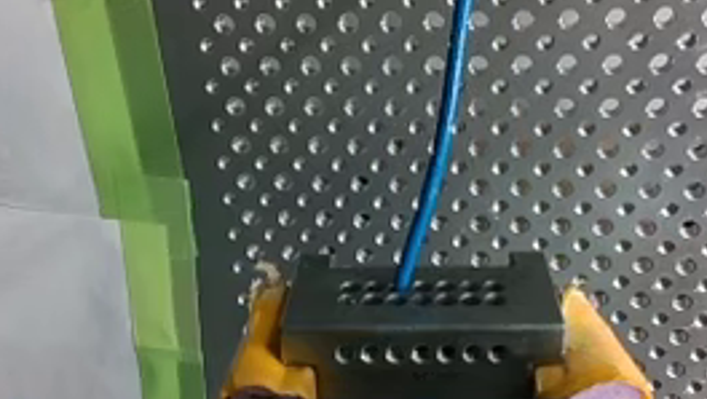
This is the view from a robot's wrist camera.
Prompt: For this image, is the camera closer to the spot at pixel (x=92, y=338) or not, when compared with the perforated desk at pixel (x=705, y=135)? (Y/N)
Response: N

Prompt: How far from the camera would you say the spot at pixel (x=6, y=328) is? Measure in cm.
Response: around 50.1 cm

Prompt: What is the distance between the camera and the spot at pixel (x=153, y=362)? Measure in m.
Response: around 0.479 m

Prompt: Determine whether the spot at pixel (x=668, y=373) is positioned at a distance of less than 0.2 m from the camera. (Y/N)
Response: N

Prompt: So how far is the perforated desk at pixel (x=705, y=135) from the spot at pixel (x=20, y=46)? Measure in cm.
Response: around 33.4 cm

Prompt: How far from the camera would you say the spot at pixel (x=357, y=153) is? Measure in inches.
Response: around 15.7 in

